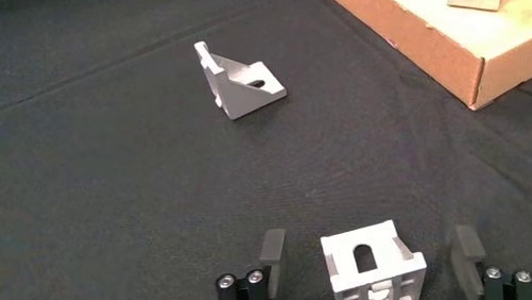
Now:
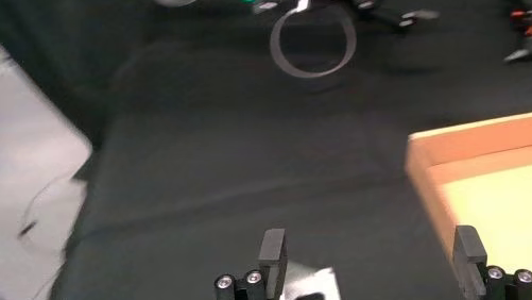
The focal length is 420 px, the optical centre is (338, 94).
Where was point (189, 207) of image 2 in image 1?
[96, 66]
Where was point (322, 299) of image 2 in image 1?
[262, 84]
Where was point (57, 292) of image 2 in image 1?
out of view
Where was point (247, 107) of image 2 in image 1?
out of view
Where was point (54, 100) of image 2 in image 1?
out of view
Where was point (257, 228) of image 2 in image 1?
[177, 60]
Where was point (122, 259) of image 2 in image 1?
[32, 123]
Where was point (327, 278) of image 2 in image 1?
[262, 68]
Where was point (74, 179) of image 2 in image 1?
out of view
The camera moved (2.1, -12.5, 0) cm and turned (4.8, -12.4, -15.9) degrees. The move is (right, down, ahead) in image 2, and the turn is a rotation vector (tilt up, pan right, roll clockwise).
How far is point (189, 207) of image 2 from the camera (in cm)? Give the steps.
Match in image 1: (96, 66)
Lens distortion: small
Corrected for the turn = (96, 66) rotated by (-4.8, 12.4, 15.9) degrees = (216, 55)
Disparity in y = 55 − 207 = -152 px
Pixels from centre = 55 − 94 = -39 px
Depth = (focal length × move down − pixels from centre × move ahead) / disparity = (420 × (-12.5) − (-39) × 0) / (-152) = (-5250 − 0) / (-152) = -5250 / (-152) = 34.5 cm
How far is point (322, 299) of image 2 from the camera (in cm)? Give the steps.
Match in image 1: (262, 84)
Lens distortion: small
Corrected for the turn = (262, 84) rotated by (-4.8, 12.4, 15.9) degrees = (353, 111)
Disparity in y = 111 − 299 = -188 px
Pixels from centre = 111 − 94 = 17 px
Depth = (focal length × move down − pixels from centre × move ahead) / disparity = (420 × (-12.5) − 17 × 0) / (-188) = (-5250 − 0) / (-188) = -5250 / (-188) = 27.9 cm
